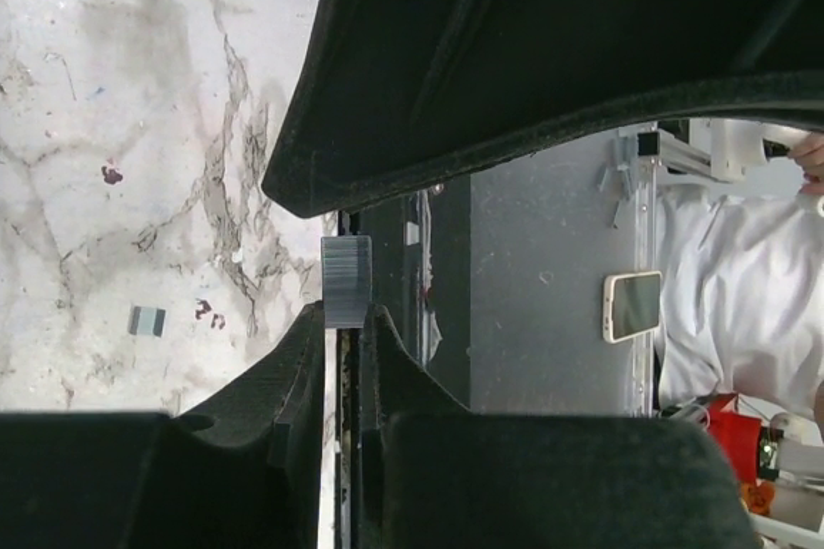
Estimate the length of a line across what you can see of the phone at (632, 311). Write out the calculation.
Physical size ~ 7.9 cm
Opposite edges: (632, 274), (632, 337)
Size in pixels = 337 - 274 = 63 px
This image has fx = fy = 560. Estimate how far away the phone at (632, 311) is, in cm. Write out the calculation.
Distance = focal length * physical size / size in pixels = 560 * 7.9 / 63 = 70.2 cm
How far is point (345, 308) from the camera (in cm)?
14.2
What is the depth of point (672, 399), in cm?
95.4
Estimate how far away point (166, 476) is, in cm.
3.5
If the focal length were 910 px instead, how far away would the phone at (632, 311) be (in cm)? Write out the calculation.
Distance = focal length * physical size / size in pixels = 910 * 7.9 / 63 = 114.1 cm
